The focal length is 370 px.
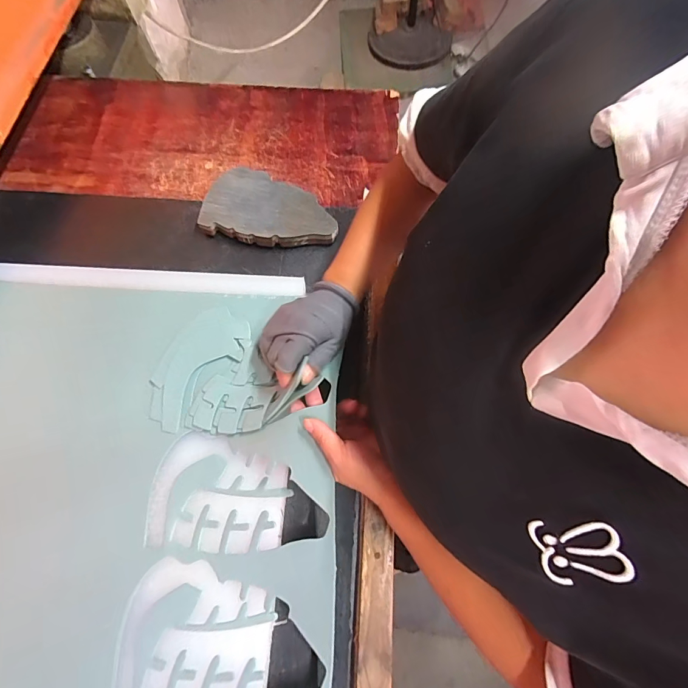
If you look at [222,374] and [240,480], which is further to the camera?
[222,374]

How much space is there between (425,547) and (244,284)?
0.37m

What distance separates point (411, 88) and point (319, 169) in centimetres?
156.7

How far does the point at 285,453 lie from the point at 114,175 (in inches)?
20.99

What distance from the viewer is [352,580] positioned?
399 millimetres

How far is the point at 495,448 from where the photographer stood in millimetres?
209

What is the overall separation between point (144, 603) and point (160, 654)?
4.7 centimetres

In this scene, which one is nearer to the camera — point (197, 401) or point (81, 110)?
point (197, 401)

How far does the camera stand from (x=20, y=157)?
2.009 feet

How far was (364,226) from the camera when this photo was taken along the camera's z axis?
40.8 cm

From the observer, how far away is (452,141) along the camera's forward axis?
290mm

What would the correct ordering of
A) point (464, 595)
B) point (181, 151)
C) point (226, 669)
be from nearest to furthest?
1. point (464, 595)
2. point (226, 669)
3. point (181, 151)

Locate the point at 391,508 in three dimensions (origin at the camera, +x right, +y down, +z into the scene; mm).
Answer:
(44, 153, 349)

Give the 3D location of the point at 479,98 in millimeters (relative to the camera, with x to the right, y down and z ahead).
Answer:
(92, -168, 256)

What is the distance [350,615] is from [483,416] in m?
0.30

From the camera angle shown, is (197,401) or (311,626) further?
(197,401)

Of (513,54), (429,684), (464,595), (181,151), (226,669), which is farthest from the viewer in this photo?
(429,684)

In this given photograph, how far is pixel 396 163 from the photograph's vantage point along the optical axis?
15.11 inches

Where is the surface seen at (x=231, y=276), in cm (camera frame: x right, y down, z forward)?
(-15.0, -9.0, 49.8)

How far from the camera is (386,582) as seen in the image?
0.38m

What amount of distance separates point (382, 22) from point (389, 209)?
1956 millimetres

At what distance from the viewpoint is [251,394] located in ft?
1.42

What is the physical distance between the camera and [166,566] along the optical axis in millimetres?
377
